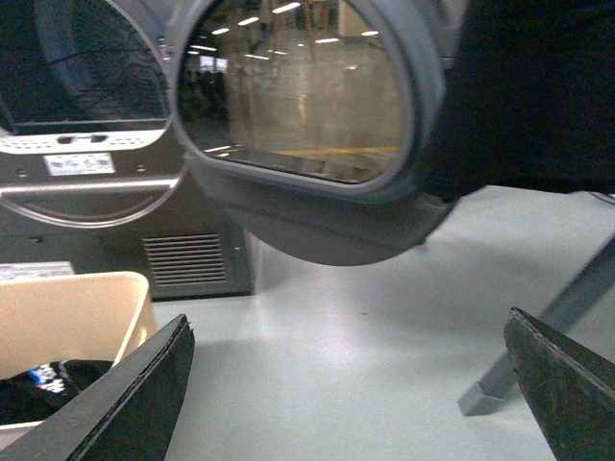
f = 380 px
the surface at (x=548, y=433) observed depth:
8.4 cm.
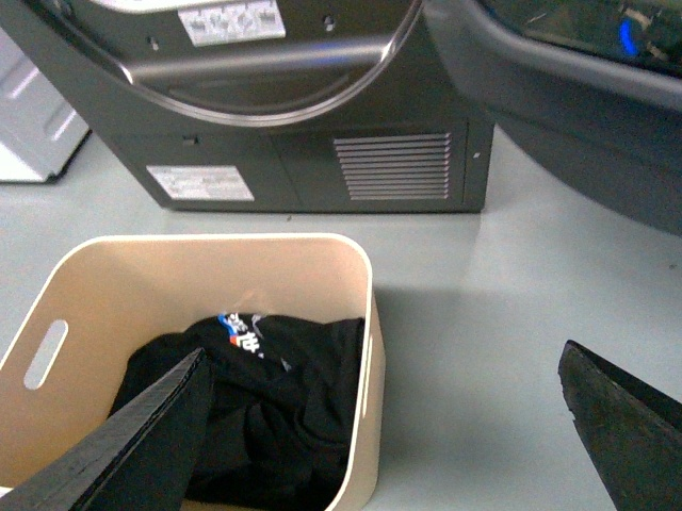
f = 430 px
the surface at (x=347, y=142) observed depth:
57.3 cm.
